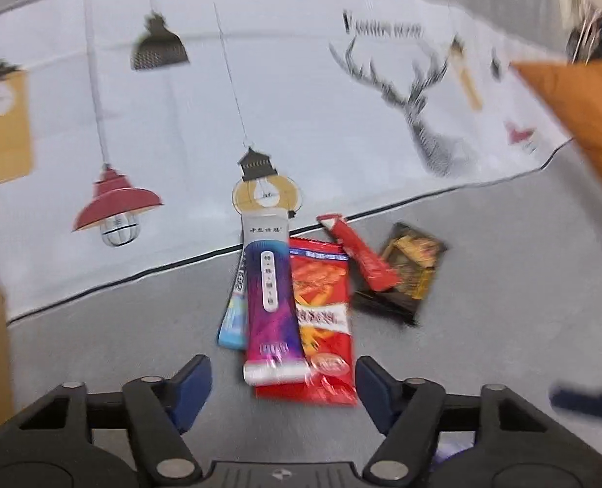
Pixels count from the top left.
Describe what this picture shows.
Several colourful snack-like packets lie on a grey surface beside a white cloth printed with hanging lamps and a deer's head, with black gripper parts along the bottom edge.
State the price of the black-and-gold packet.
Can't tell from the photo.
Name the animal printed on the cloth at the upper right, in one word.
Deer
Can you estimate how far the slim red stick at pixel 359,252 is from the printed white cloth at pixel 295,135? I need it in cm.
14.4 cm
